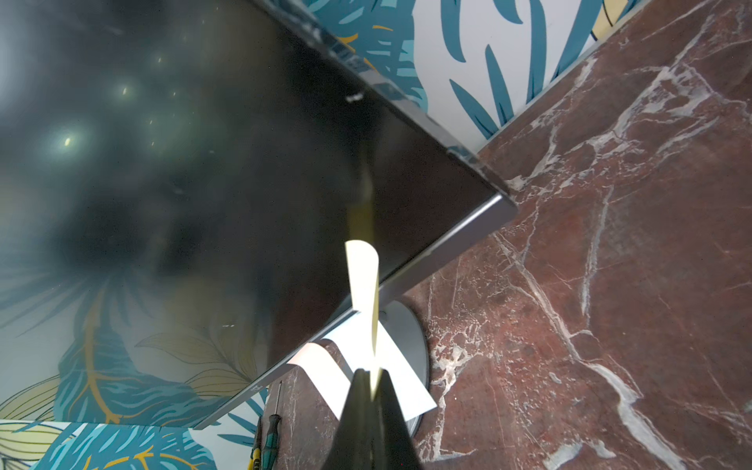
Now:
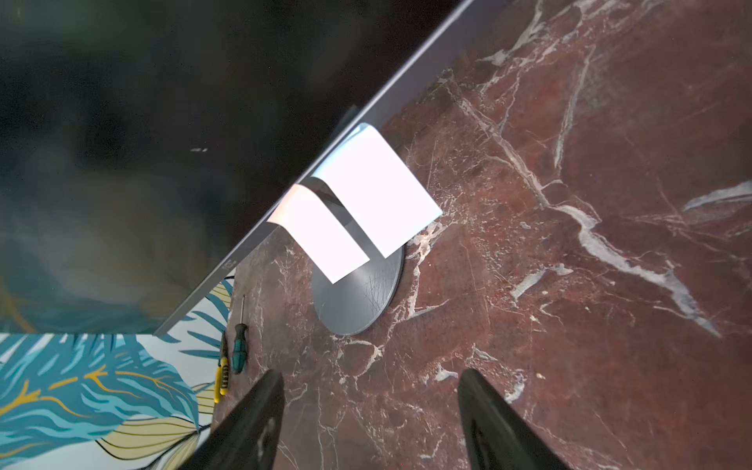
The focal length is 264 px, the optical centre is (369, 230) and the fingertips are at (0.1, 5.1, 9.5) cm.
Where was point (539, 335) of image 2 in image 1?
out of view
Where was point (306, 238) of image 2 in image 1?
[321, 382]
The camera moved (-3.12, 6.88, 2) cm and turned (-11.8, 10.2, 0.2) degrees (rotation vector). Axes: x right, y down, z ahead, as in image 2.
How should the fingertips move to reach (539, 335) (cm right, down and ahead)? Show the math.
Same point in image 1: out of view, so can't triangulate
Estimated depth ≈ 21.3 cm
Right of the camera ≈ 13.8 cm
Down from the camera ≈ 7.9 cm
Offset = (right, down, depth) − fingertips = (13.8, 7.9, 21.3) − (0.1, 5.1, 9.5) = (13.7, 2.8, 11.8) cm
Would closing now pinch that exact spot? no
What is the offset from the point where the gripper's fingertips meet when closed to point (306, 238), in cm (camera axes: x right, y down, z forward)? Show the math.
Same point in image 1: (321, 382)
Lens distortion: small, but non-square pixels can throw off triangulation
Estimated depth ≈ 21.8 cm
Right of the camera = (x − centre x) × depth / focal length = (306 − 369) × 21.8 / 264 = -5.2 cm
Down from the camera = (y − centre y) × depth / focal length = (238 − 230) × 21.8 / 264 = 0.7 cm
Offset = (right, down, depth) − fingertips = (-5.2, 0.7, 21.8) − (0.1, 5.1, 9.5) = (-5.3, -4.4, 12.3) cm
Would closing now pinch that exact spot? no
